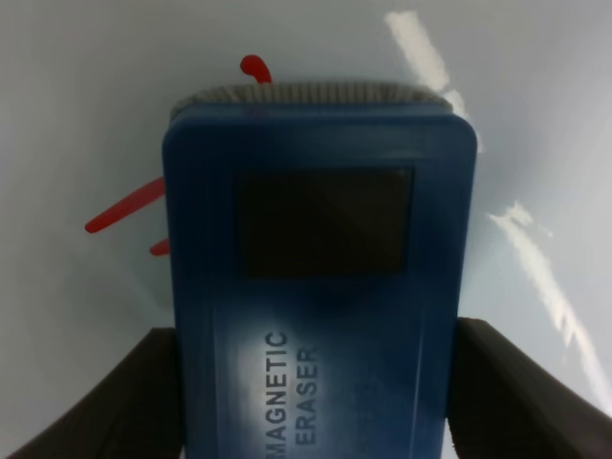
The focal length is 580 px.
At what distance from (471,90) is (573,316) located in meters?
0.058

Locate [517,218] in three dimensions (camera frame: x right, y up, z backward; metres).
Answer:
(0.045, 0.003, -0.126)

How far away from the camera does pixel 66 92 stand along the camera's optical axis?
111 mm

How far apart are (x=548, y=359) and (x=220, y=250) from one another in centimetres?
8.6

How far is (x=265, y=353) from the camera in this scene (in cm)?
10.8

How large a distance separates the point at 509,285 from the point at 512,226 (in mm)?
14

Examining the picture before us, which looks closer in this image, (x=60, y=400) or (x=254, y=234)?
(x=254, y=234)

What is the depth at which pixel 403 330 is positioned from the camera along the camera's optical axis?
0.355ft

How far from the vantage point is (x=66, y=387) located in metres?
0.136

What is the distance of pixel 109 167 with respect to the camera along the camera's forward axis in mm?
117

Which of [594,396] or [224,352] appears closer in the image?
[224,352]

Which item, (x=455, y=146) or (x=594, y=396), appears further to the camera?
(x=594, y=396)

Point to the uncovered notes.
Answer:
(123, 212)

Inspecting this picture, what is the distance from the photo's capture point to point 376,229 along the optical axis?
0.101 m

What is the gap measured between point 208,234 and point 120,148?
0.031m

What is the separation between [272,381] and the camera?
0.110 metres

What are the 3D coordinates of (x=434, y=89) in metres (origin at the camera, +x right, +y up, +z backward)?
(0.025, 0.028, -0.116)

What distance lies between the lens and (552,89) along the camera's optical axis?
116 mm
